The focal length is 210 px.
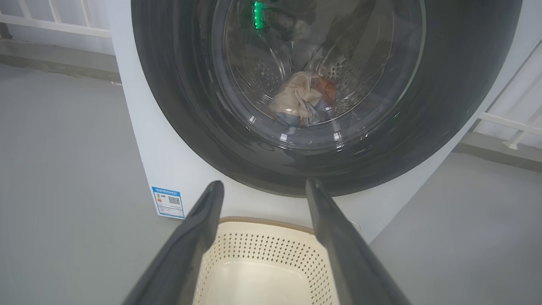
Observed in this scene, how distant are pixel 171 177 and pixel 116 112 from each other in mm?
556

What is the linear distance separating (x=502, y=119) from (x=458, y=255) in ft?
3.72

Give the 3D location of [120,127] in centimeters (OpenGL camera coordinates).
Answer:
(-55.2, 7.0, -73.3)

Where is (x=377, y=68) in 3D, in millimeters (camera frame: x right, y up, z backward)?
(177, 133, -346)

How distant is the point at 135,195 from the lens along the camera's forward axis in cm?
57.8

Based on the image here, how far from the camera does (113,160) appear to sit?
2.112ft

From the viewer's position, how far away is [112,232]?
0.49m

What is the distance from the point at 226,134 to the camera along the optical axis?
343 mm

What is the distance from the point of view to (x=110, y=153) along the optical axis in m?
0.66

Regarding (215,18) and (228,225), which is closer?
(215,18)

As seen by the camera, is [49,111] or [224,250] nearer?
[224,250]

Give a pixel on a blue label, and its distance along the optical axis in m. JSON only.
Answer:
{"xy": [168, 201], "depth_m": 0.490}

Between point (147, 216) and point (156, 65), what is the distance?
1.425 ft

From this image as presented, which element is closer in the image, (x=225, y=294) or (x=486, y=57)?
(x=486, y=57)

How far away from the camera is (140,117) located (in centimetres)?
35.6

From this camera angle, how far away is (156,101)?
33.6 cm

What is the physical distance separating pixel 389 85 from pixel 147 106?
0.40m

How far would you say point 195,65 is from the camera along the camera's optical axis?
11.78 inches
